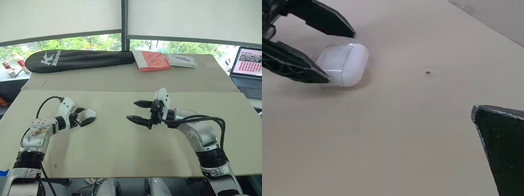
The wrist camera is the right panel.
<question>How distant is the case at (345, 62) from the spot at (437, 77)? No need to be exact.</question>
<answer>3 inches.</answer>
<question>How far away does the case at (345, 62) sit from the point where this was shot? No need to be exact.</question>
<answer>11 inches.</answer>
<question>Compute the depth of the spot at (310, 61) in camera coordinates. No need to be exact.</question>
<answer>10 inches.</answer>
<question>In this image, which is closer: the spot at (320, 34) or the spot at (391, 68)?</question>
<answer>The spot at (391, 68).</answer>
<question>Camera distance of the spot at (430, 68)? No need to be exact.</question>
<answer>12 inches.</answer>
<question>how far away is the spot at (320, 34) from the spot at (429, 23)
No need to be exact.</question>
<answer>5 inches.</answer>
